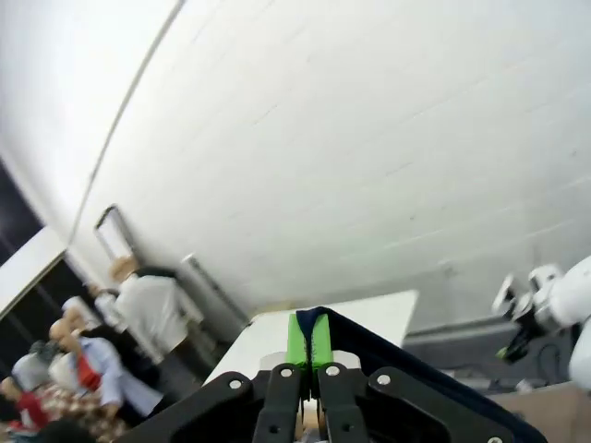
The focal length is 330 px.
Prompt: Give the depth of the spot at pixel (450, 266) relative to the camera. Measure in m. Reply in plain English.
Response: The range from the camera to the spot at pixel (450, 266) is 1.75 meters.

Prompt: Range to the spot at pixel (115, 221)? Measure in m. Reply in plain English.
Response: The spot at pixel (115, 221) sits 3.27 meters from the camera.

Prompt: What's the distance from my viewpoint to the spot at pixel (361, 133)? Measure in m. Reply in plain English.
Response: Measured from the camera, the spot at pixel (361, 133) is 1.53 meters away.

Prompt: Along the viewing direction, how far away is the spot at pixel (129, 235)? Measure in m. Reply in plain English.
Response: In camera coordinates, the spot at pixel (129, 235) has a depth of 3.45 meters.

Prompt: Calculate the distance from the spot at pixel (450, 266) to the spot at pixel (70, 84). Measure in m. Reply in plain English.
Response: The straight-line distance between the spot at pixel (450, 266) and the spot at pixel (70, 84) is 3.34 meters.

